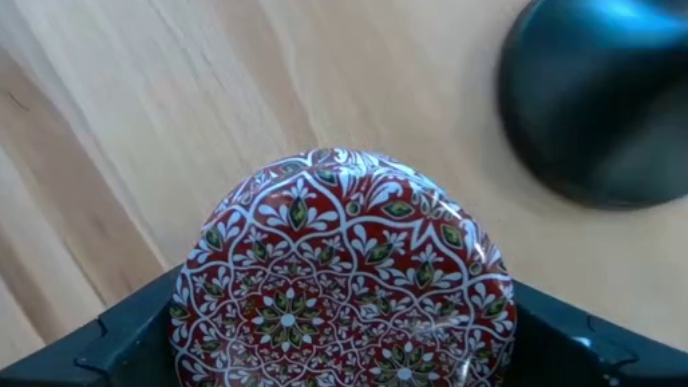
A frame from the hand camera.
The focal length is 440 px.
Measured from the fingertips, the red patterned tin at [343, 301] is 0.038 metres away.
